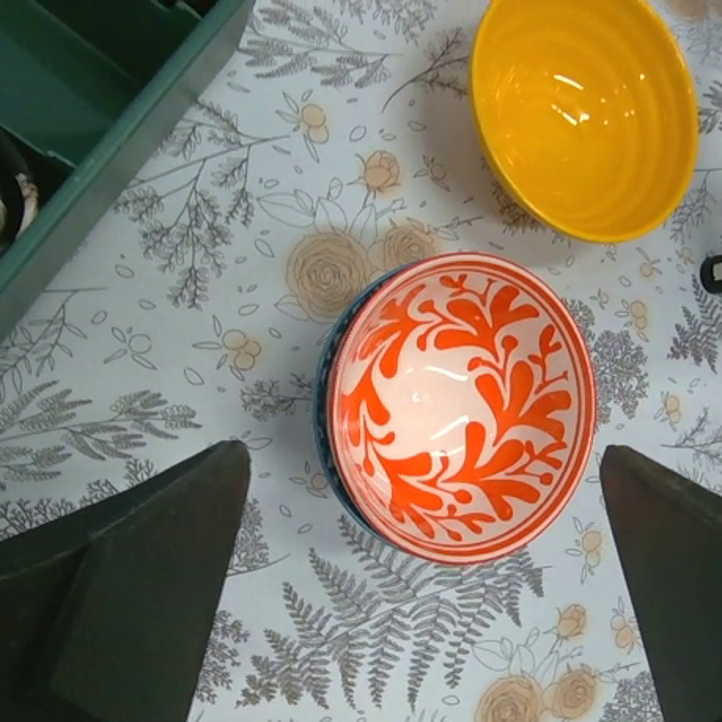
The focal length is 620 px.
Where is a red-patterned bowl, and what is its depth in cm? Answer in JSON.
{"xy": [464, 389], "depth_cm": 27.5}
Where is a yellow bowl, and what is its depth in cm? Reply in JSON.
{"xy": [579, 82], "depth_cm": 31.1}
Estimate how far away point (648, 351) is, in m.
0.353
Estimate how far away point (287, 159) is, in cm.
27.1
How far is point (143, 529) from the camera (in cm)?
9.7
